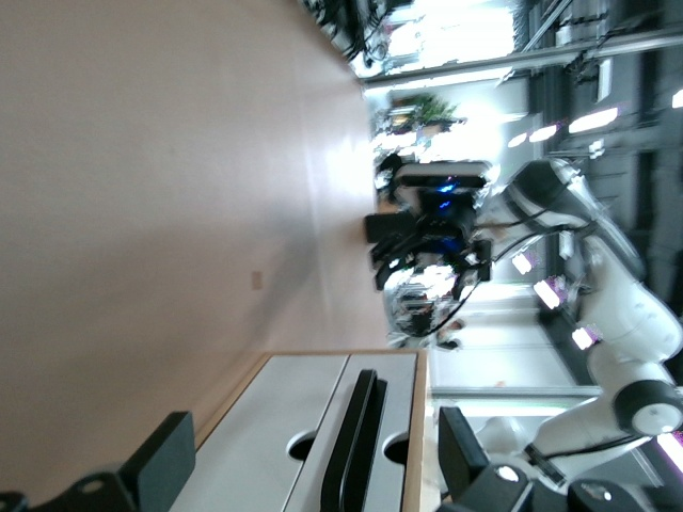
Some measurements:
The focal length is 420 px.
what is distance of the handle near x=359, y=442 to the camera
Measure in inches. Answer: Close to 13.4 inches.
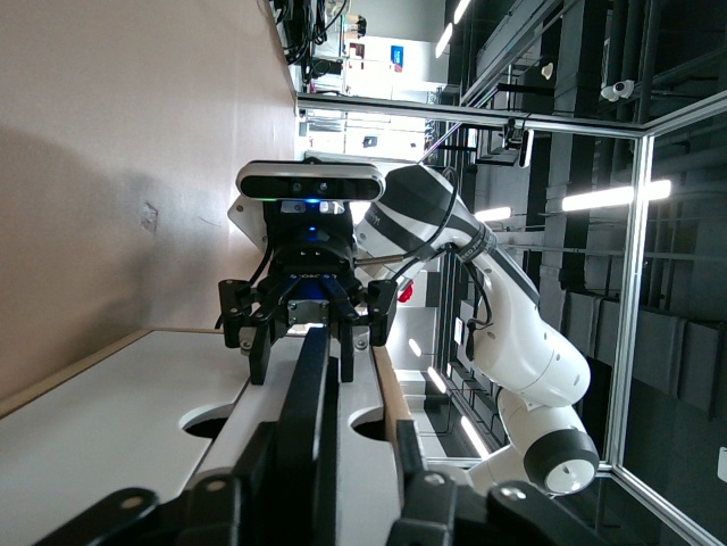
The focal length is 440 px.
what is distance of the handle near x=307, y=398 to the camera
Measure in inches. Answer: Close to 6.9 inches.
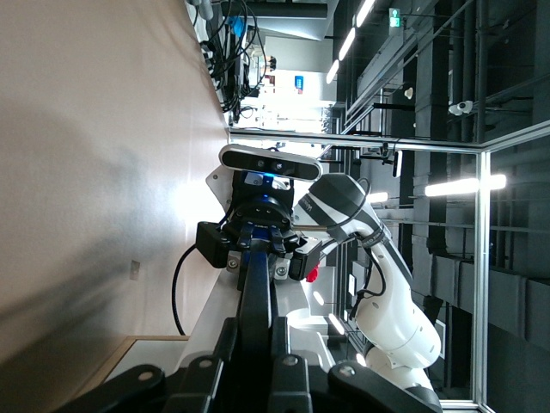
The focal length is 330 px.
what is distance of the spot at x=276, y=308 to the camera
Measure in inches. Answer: Close to 8.0 inches.
